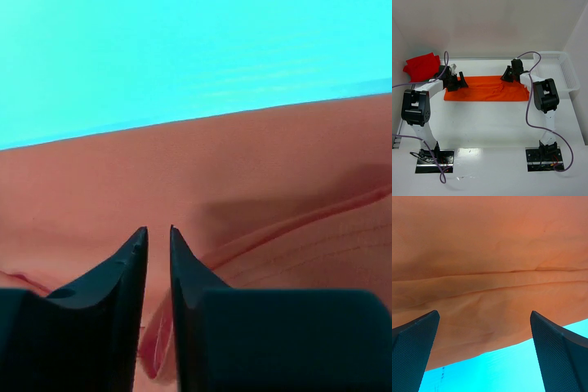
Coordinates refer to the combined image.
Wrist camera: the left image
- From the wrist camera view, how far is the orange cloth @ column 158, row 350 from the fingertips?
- 5.4 cm.
